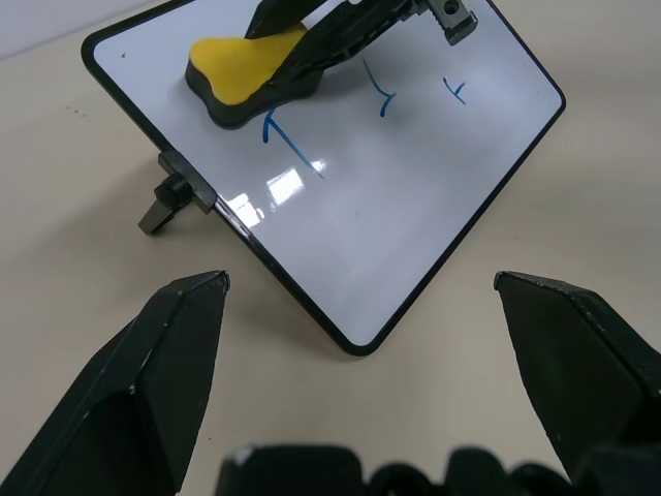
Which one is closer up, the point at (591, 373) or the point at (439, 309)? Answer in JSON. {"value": "point at (591, 373)"}
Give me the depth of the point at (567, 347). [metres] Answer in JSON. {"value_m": 0.075}
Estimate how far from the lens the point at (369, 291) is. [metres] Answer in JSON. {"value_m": 0.213}
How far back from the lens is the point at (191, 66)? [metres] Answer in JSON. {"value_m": 0.192}
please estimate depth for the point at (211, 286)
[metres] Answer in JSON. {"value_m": 0.091}
